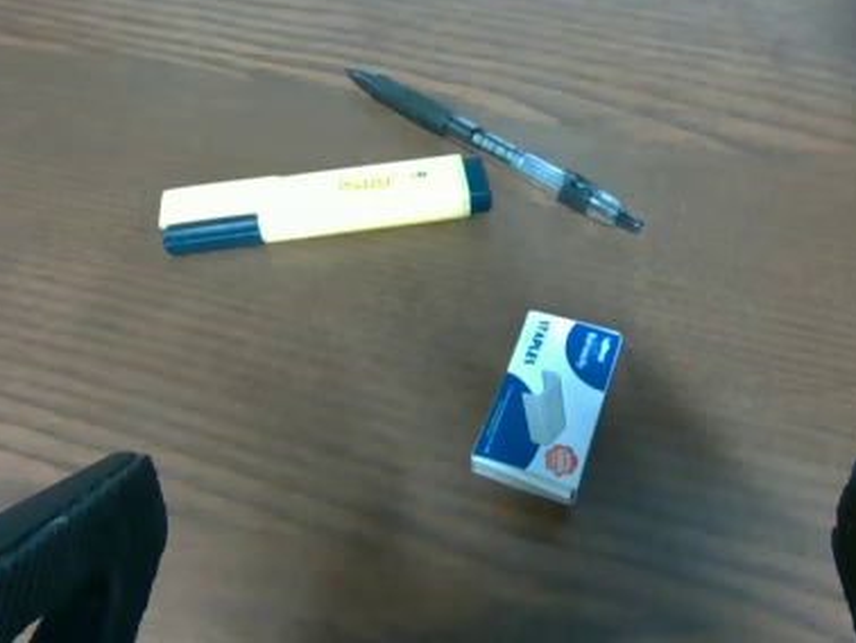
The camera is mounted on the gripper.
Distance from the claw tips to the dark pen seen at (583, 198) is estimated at 19.1 centimetres.
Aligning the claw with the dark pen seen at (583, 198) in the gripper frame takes 3.4 centimetres right and 3.7 centimetres down.
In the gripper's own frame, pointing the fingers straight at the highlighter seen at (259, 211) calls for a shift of 8.2 centimetres left and 3.3 centimetres down.
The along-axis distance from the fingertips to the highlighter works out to 16.4 centimetres.
